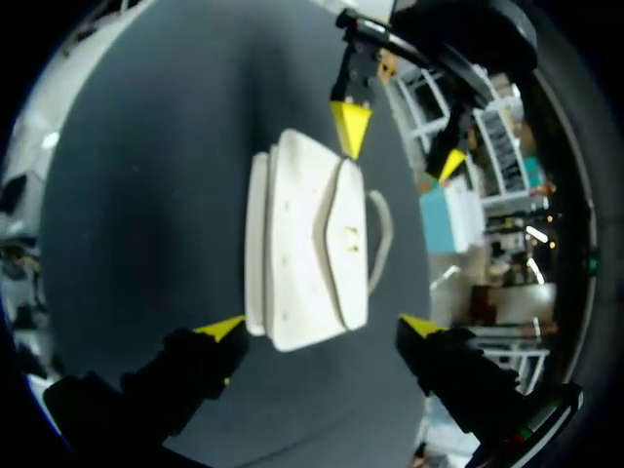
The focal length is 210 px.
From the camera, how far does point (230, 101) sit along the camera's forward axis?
0.198 m

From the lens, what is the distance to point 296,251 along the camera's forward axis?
17.4 centimetres

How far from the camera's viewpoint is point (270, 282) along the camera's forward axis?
15.9 centimetres

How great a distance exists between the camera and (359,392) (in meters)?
0.285

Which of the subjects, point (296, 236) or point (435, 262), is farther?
point (435, 262)

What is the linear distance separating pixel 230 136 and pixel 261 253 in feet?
0.463

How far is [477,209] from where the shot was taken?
50.47 inches

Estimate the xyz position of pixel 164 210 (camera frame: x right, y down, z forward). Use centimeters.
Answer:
(-14.7, -3.1, 15.2)

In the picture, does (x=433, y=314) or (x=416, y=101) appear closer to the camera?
(x=433, y=314)

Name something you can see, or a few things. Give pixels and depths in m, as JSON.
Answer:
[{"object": "bag", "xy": [307, 253], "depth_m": 0.181}]

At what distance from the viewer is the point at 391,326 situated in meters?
0.353

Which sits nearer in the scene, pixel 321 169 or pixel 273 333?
pixel 273 333

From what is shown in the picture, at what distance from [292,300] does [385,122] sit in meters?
0.481

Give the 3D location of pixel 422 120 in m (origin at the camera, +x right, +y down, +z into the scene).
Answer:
(1.603, -1.952, 2.607)

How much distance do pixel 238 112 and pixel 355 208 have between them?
7.40 inches

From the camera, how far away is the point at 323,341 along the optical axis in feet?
0.824

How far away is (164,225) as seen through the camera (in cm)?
15.1

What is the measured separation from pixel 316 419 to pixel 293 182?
319 mm
